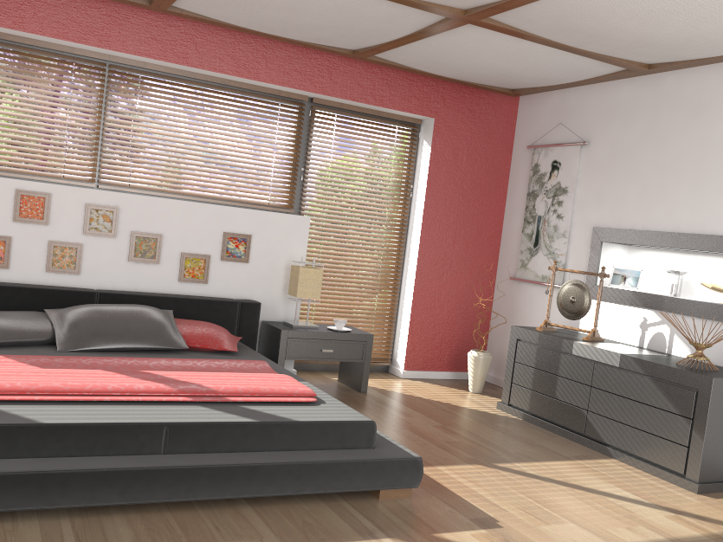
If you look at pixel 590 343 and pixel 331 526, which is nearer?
pixel 331 526

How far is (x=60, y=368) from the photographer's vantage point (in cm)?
359

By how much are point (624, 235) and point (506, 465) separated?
6.71 feet

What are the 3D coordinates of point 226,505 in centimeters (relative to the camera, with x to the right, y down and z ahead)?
(-53, 92, 302)

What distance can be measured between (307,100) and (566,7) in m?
2.46

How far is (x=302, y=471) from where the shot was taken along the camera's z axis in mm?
3076

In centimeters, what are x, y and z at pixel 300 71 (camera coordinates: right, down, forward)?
(-44, -144, 559)

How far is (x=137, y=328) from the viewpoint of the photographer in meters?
4.37

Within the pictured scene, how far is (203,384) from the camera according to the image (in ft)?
11.4

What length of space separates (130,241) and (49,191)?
0.57m

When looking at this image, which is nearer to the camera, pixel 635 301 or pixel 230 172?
pixel 635 301

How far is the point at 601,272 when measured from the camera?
5027 millimetres

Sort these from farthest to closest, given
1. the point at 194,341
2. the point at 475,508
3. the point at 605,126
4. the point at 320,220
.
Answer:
the point at 320,220 > the point at 605,126 > the point at 194,341 > the point at 475,508

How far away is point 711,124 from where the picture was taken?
15.5 ft

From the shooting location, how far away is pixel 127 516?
2806mm

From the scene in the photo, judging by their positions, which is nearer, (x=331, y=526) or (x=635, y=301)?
(x=331, y=526)

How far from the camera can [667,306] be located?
486 cm

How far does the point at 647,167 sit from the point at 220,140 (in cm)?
300

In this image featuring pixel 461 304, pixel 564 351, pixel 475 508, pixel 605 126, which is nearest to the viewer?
pixel 475 508

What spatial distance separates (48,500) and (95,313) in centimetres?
181

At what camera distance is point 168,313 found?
472 cm

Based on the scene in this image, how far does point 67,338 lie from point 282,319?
174 centimetres

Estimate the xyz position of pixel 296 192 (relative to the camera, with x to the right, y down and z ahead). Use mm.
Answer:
(-494, -597, 5890)
